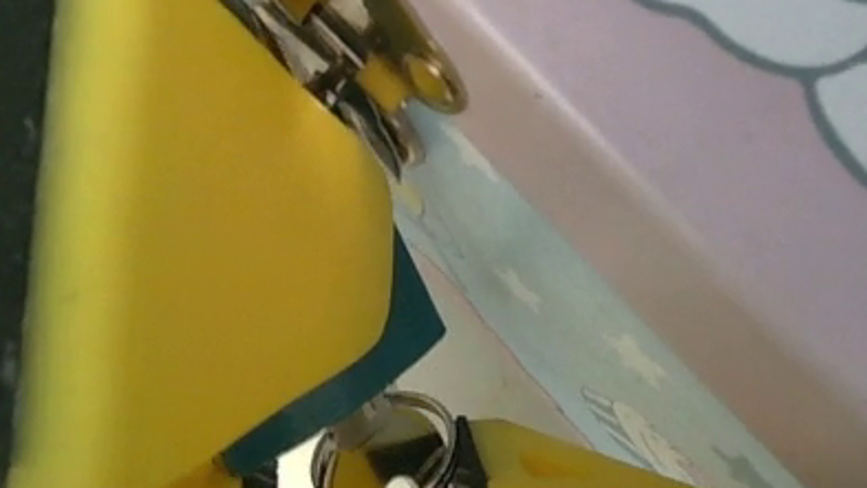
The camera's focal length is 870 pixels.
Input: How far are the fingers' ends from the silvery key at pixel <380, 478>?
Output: 0.4 centimetres
